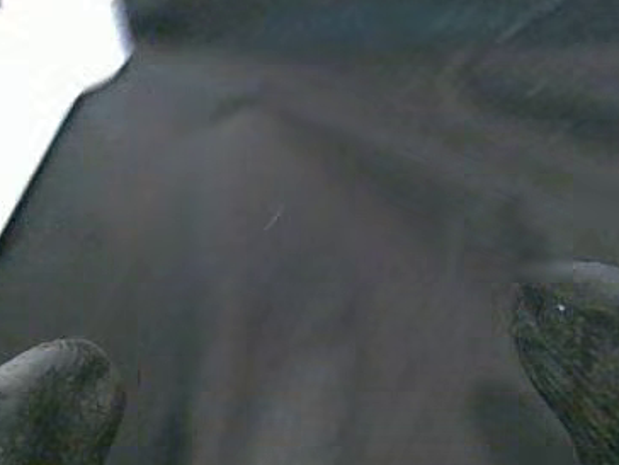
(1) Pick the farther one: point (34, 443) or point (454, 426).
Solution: point (454, 426)
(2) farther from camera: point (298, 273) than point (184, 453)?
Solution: yep
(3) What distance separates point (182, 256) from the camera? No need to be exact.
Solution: approximately 232 mm
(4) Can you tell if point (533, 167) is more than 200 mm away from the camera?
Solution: yep
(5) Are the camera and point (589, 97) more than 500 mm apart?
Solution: nope
